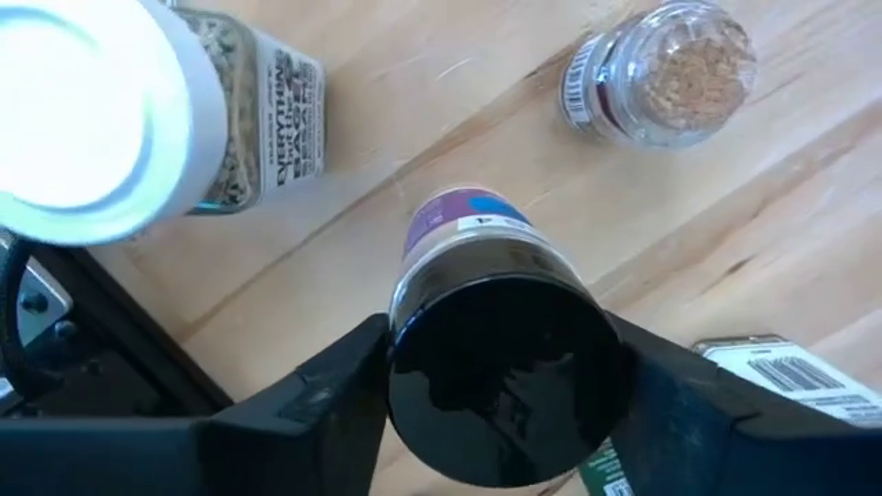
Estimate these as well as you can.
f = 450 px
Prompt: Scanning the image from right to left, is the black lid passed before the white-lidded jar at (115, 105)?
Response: yes

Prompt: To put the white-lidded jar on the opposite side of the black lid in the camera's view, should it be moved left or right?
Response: right

